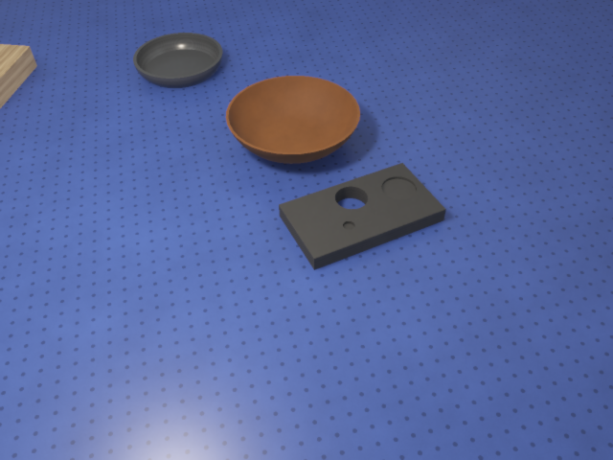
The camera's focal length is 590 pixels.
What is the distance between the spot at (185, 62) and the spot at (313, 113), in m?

0.219

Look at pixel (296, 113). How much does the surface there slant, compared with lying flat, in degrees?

29

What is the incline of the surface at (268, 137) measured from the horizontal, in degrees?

2

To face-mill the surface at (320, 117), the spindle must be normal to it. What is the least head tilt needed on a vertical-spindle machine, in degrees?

33

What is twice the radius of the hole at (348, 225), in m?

0.012

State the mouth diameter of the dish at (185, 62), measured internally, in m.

0.110

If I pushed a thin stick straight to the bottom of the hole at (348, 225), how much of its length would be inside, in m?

0.003

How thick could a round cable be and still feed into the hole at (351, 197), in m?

0.034

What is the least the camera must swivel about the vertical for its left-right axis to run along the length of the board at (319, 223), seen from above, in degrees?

26

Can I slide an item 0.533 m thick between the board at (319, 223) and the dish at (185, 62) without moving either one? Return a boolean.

false

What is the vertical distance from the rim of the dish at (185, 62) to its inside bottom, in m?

0.019

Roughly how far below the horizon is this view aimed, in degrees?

46

